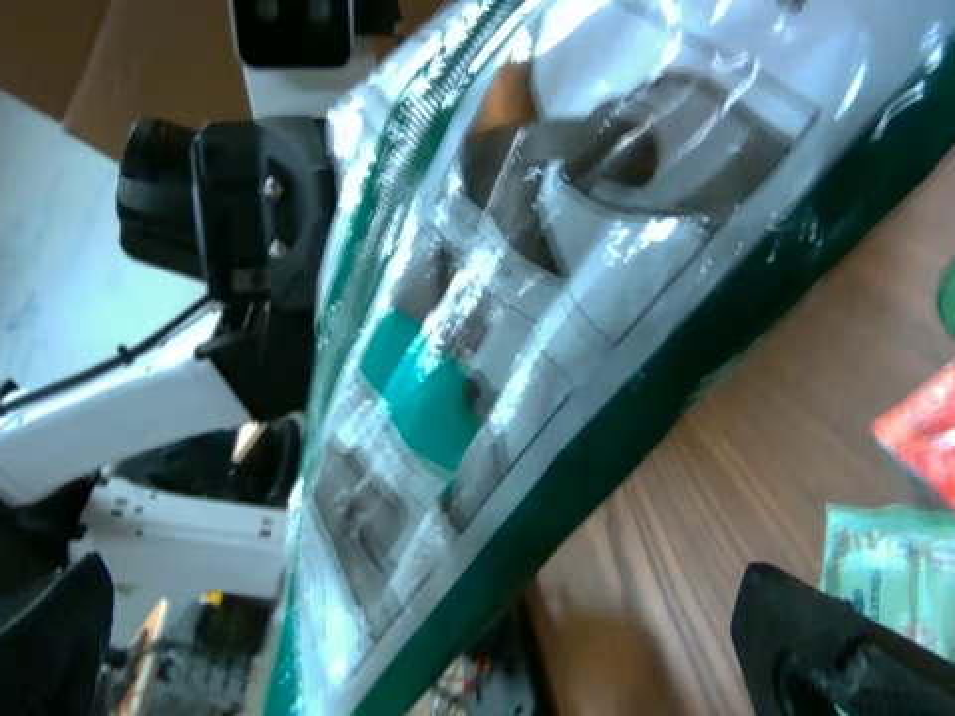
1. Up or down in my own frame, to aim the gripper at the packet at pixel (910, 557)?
down
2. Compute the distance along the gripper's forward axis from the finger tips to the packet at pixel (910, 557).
approximately 6.5 inches
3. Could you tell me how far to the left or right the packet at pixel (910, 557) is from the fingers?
right 9.0 inches
